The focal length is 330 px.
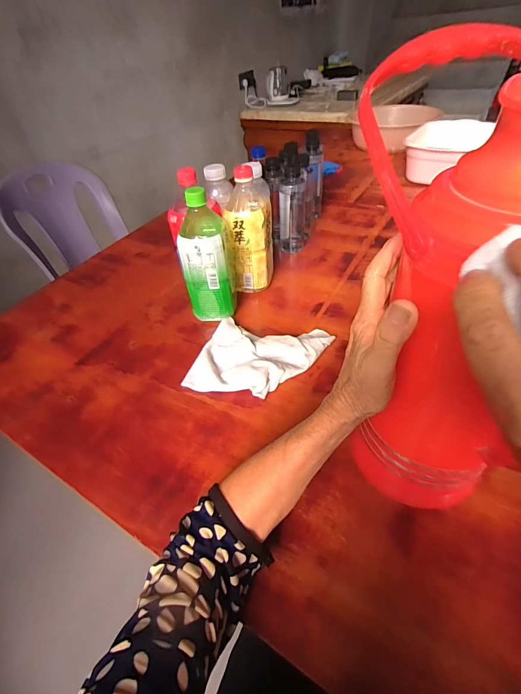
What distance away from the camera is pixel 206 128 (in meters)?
2.12

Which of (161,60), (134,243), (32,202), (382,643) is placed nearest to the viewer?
(382,643)

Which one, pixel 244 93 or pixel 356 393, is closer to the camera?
pixel 356 393

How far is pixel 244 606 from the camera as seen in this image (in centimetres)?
31.0

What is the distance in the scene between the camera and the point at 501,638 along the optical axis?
11.48 inches

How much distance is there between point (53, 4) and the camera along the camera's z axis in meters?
1.34

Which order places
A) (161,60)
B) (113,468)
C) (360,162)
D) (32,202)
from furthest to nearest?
1. (161,60)
2. (360,162)
3. (32,202)
4. (113,468)

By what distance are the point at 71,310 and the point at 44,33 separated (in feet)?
4.93

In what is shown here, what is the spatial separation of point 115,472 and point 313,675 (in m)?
0.29

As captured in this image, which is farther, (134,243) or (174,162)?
(174,162)

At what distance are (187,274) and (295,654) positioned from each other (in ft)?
1.55

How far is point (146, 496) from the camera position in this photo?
0.40m

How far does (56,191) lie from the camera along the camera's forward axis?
1.03m

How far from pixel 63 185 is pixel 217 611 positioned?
4.028ft

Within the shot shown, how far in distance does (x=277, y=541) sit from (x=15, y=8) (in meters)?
2.00

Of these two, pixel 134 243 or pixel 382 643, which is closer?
pixel 382 643

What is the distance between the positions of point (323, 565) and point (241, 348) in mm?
297

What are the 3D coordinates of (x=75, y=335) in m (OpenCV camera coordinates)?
(-0.344, -0.022, 0.604)

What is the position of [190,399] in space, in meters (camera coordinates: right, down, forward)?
(-0.103, 0.076, 0.482)

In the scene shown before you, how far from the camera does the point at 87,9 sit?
4.729 feet

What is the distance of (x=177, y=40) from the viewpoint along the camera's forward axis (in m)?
1.78

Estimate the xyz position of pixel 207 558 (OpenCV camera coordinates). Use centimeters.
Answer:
(-4.5, 17.3, 27.7)

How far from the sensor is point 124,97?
1.72m
